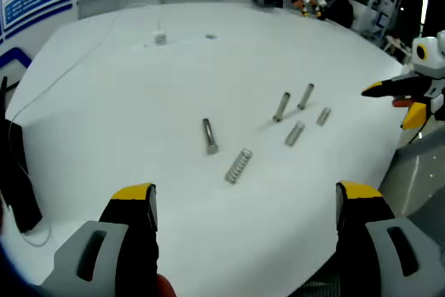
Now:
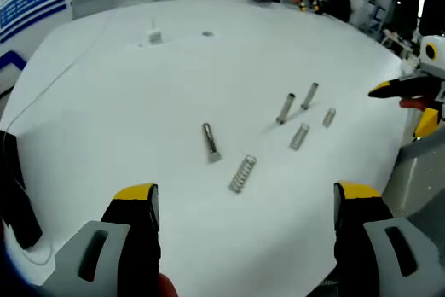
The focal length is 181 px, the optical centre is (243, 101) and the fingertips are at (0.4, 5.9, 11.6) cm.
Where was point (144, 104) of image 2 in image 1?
[147, 101]
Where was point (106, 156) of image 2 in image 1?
[109, 151]
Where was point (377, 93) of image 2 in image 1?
[370, 92]
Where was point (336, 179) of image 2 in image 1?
[337, 179]
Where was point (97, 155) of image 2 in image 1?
[100, 150]
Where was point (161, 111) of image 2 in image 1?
[163, 107]
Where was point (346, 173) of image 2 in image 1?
[341, 170]
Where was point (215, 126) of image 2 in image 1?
[214, 122]
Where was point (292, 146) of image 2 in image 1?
[287, 142]
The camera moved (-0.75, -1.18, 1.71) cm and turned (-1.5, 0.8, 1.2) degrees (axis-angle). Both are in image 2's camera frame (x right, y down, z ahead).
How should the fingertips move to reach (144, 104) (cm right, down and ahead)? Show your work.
Match in image 1: (147, 101)
Lens distortion: too large to triangulate
Estimated depth: about 27.5 cm
Right of the camera: about -16.8 cm
Down from the camera: about 0.5 cm
Offset = (right, down, depth) - fingertips = (-16.8, 0.5, 27.5) - (0.4, 5.9, 11.6) = (-17.2, -5.4, 15.9) cm
Is that point where the fingertips would close? no
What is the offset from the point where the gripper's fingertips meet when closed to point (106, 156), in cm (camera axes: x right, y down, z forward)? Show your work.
Match in image 1: (109, 151)
Lens distortion: too large to triangulate
Estimated depth: about 19.0 cm
Right of the camera: about -18.9 cm
Down from the camera: about 7.6 cm
Offset = (right, down, depth) - fingertips = (-18.9, 7.6, 19.0) - (0.4, 5.9, 11.6) = (-19.3, 1.7, 7.4) cm
Is that point where the fingertips would close? no
